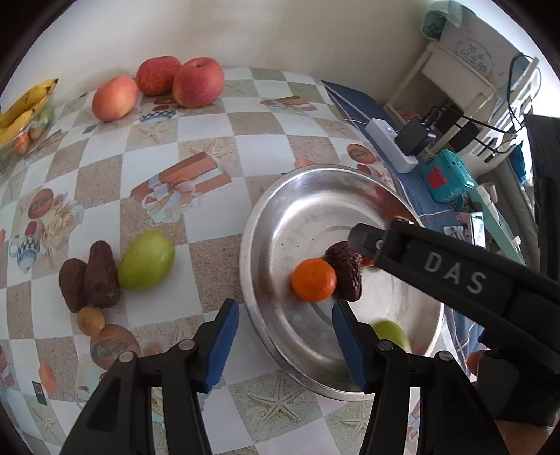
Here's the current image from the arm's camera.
Do you think the point at (224,399) or the point at (148,211) is closer to the camera? The point at (224,399)
Determine whether the point at (456,315) is positioned farther from the camera than the point at (237,292). Reply YES or NO. YES
Say the depth of the point at (304,176). Give it in m. 0.202 m
how far away is the point at (208,306) from the camera in this shot
Give it in m. 0.162 m
depth of the point at (257,176)
Give it in m. 0.220 m
Calculate the distance from the point at (148,211) to the point at (208,306). Give it in m. 0.106 m
